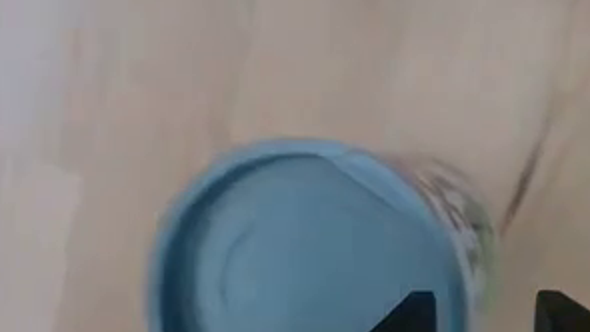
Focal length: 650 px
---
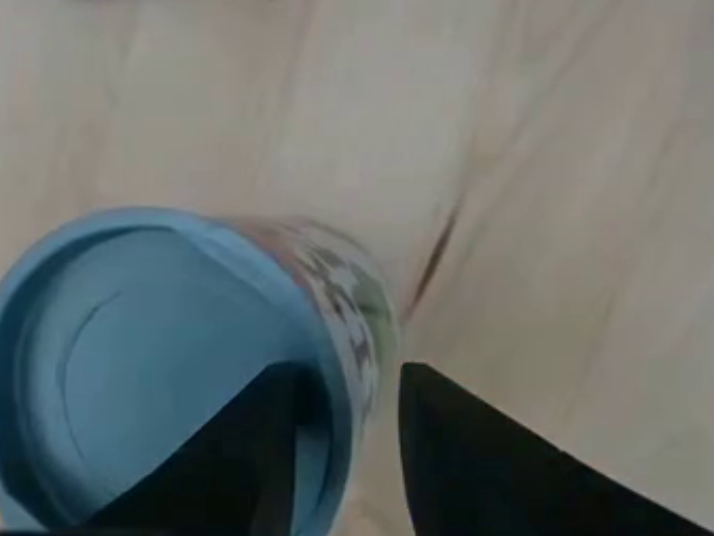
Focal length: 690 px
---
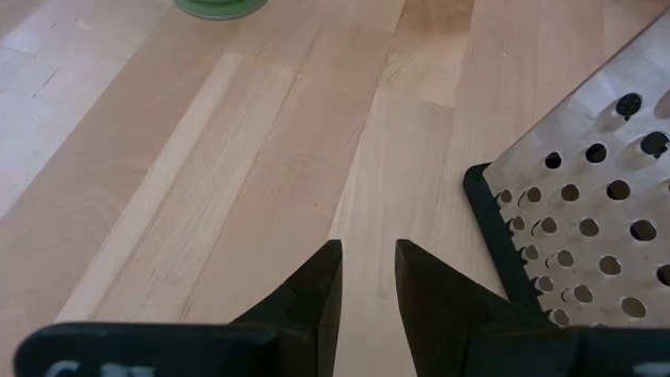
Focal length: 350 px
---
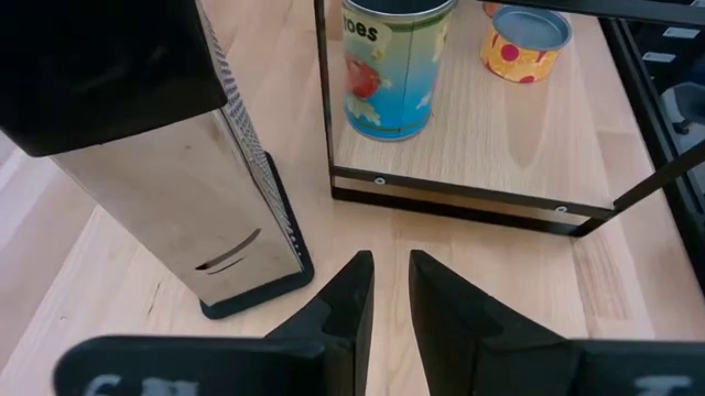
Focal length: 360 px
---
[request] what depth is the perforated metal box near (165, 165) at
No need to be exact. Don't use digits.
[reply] One hundred sixteen millimetres
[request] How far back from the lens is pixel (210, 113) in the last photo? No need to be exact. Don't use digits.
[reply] One hundred eight millimetres
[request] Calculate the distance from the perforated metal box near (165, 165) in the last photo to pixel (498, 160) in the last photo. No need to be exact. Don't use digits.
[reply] Two hundred twenty-two millimetres
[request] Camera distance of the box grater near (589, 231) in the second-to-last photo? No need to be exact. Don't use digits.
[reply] One hundred fifteen millimetres
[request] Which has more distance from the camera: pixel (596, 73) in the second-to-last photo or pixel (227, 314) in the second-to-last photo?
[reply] Pixel (227, 314) in the second-to-last photo
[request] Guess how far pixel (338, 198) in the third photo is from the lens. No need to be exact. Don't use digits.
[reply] One hundred seventy millimetres
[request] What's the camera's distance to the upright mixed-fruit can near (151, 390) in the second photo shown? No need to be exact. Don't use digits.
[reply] One hundred nine millimetres
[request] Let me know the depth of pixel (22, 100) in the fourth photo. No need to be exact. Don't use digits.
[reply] Eighty-three millimetres
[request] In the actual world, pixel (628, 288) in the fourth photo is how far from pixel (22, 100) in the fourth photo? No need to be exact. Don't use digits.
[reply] Three hundred forty-six millimetres
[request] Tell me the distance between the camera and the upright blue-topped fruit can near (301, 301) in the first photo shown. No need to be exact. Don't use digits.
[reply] One hundred twenty-four millimetres
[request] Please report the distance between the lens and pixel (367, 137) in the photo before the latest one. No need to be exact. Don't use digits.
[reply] One hundred eighty-eight millimetres
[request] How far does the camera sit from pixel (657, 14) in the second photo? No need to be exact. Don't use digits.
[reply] One hundred sixty-five millimetres
